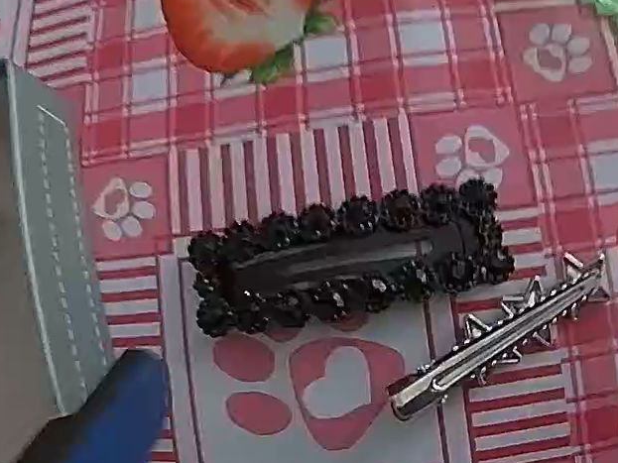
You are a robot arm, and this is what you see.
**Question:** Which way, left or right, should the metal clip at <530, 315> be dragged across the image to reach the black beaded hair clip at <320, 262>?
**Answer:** Left

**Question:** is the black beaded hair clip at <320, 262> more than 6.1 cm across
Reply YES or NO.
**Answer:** NO

